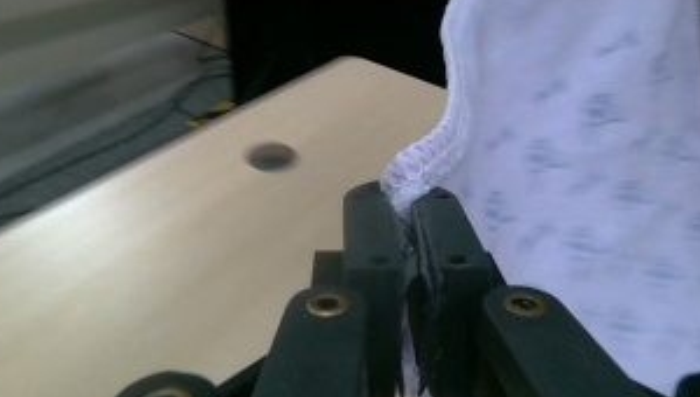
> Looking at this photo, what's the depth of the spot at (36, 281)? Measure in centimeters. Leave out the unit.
36.1
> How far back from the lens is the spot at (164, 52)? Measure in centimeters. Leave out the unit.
210.4
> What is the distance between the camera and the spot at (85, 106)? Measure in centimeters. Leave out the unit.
175.5
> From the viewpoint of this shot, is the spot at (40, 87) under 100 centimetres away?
No.
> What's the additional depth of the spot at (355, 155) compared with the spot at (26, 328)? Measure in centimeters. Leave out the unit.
18.0
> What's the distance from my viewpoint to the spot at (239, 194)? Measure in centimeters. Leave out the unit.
45.1
